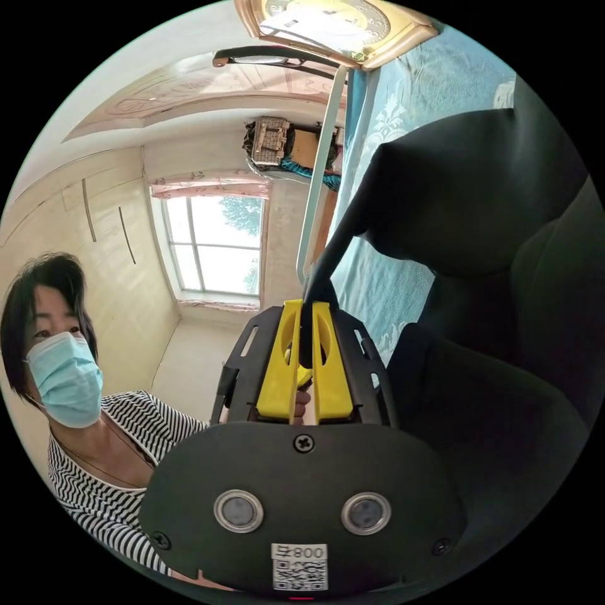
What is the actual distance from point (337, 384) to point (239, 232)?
3.111 m

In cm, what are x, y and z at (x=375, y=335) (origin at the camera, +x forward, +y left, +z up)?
(28.2, -11.9, -4.9)

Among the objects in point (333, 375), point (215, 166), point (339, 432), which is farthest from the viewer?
point (215, 166)

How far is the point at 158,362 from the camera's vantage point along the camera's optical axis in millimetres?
2775

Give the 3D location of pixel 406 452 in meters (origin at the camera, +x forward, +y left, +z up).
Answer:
(0.039, -0.032, -0.046)

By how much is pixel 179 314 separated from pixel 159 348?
0.985 metres

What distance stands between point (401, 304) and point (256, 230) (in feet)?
9.468

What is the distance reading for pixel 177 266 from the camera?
10.133 ft

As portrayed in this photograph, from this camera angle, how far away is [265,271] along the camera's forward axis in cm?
304.6

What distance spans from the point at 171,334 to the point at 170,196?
9.309ft

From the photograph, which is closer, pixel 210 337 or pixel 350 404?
pixel 350 404

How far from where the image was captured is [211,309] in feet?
11.275

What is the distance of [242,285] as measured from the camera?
3.429 metres

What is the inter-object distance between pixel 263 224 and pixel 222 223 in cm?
75.4

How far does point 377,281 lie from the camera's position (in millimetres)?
289

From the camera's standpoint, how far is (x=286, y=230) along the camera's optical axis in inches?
99.52

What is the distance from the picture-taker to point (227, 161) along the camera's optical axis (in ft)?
5.695

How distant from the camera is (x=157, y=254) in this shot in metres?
2.556

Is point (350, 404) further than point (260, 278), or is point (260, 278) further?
point (260, 278)

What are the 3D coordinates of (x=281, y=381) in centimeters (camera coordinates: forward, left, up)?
(6.9, 1.0, -3.1)

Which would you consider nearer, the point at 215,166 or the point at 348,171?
the point at 348,171

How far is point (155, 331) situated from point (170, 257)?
151.8 centimetres

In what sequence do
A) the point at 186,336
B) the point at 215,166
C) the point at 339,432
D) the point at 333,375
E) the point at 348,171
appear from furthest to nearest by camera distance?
the point at 186,336 → the point at 215,166 → the point at 348,171 → the point at 333,375 → the point at 339,432
